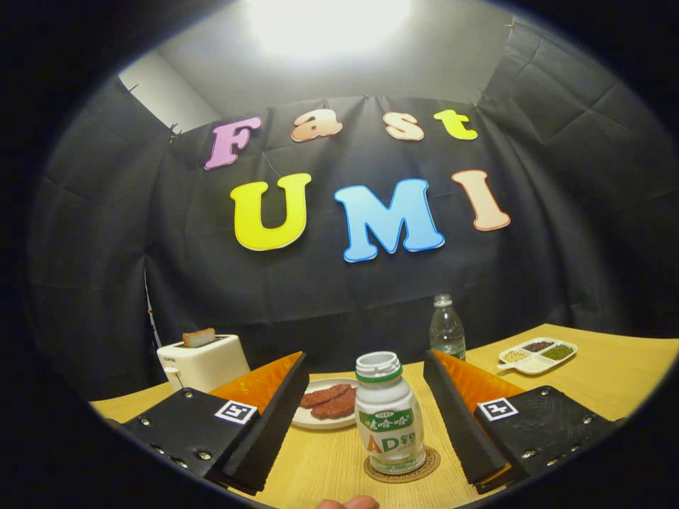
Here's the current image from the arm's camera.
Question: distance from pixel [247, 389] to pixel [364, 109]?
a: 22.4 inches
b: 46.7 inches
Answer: b

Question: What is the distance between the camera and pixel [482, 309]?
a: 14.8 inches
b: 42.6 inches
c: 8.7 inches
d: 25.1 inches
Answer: d

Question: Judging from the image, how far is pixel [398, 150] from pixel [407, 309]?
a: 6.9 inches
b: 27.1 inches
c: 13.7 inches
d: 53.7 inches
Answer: b

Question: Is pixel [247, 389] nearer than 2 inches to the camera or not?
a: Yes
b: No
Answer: b

